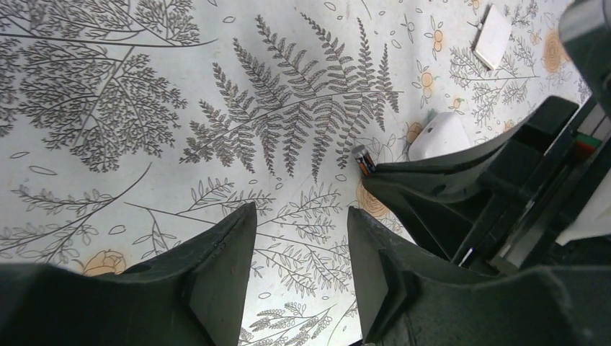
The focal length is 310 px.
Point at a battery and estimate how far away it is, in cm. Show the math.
Pixel: (359, 151)
Edges: (356, 146), (371, 173)
Span in pixels = sqrt((371 - 356)**2 + (173 - 146)**2) = 31 px
Real span ~ 2.2 cm
Depth = focal length * real span / span in pixels = 310 * 2.2 / 31 = 22.0 cm
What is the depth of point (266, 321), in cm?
19.3
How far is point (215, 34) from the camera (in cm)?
16.0
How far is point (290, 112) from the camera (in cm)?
18.7
